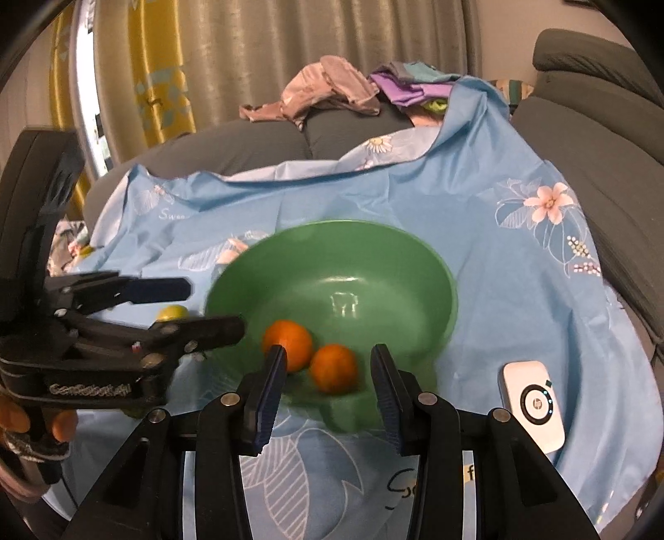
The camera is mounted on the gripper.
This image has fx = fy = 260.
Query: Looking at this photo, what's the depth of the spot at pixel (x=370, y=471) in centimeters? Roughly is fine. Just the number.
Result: 15
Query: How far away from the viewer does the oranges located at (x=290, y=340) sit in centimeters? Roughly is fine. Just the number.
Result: 21
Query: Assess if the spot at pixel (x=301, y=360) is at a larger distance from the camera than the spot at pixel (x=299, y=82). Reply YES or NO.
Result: NO
